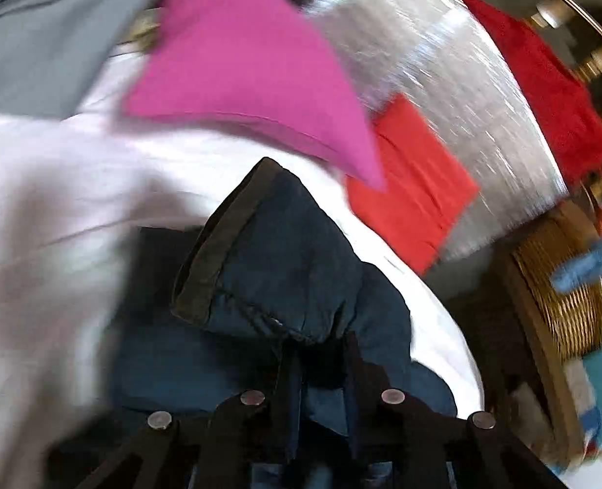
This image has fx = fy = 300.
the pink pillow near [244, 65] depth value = 27.7 cm
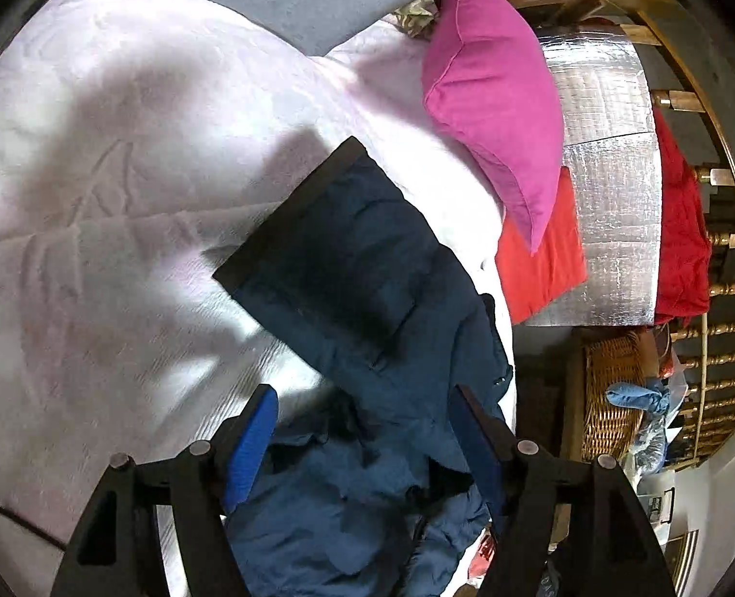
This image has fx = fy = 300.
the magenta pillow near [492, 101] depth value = 22.3 cm
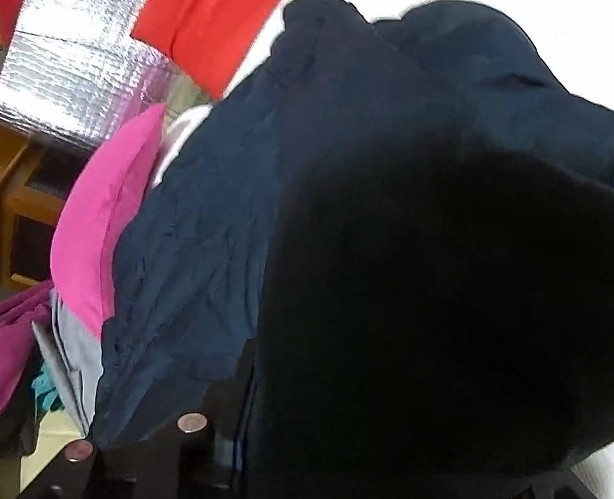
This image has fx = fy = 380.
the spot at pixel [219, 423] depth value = 7.9 cm
